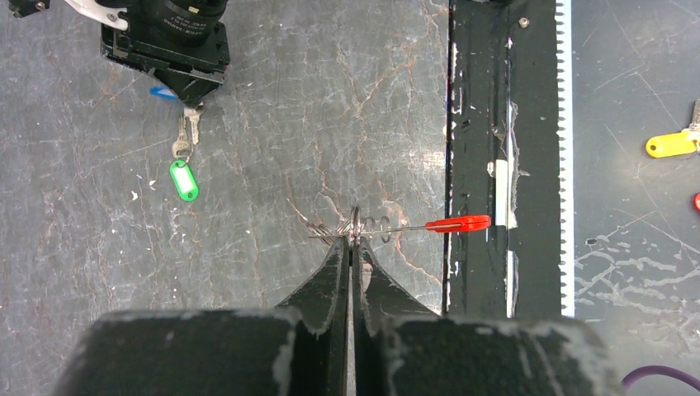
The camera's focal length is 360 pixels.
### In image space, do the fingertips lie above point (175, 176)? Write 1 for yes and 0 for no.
0

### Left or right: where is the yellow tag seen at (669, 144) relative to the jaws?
right

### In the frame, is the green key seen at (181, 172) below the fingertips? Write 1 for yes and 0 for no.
0

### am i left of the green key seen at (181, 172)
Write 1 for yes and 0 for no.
0

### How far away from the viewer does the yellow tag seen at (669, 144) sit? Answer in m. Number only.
0.360

